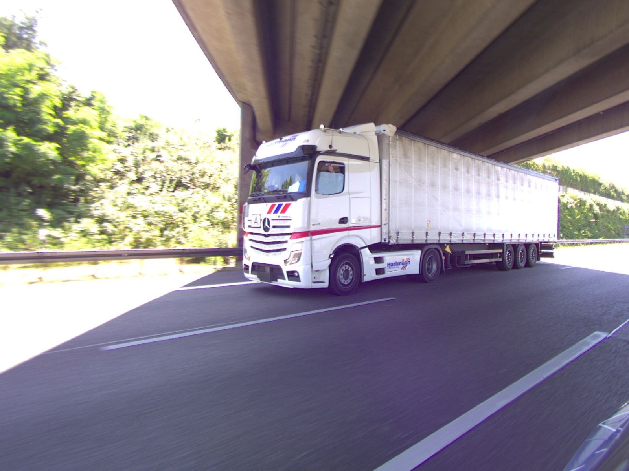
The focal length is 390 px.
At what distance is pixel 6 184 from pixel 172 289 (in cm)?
1051

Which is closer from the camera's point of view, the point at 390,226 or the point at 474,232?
the point at 390,226

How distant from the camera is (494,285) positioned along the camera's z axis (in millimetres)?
10766

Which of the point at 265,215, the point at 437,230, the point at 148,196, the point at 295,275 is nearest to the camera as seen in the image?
the point at 295,275

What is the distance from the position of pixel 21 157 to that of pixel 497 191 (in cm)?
1729

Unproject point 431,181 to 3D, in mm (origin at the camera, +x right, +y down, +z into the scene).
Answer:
(3329, -1489, 11275)

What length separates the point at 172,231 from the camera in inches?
666

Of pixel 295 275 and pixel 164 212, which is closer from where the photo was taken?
pixel 295 275

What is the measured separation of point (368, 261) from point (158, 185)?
1363 centimetres

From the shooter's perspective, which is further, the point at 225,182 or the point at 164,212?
the point at 225,182

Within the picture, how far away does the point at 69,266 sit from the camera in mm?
11708

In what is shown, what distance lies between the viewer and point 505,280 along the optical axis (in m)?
11.9

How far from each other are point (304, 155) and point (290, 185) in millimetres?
735

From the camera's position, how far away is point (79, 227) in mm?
13993

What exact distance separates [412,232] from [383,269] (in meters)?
1.29

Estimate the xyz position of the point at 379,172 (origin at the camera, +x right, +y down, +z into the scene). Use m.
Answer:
(1.61, -1.50, 9.73)

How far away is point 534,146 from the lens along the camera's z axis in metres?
18.6

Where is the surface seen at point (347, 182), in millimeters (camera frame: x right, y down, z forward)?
(775, -1201, 9212)

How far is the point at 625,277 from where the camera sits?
13.2 metres

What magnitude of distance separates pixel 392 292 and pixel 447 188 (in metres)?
4.36

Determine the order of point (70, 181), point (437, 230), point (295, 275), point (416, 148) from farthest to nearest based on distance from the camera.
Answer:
point (70, 181) > point (437, 230) > point (416, 148) > point (295, 275)

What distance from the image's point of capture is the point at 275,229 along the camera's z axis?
9294 millimetres

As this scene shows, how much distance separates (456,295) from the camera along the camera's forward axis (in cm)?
906
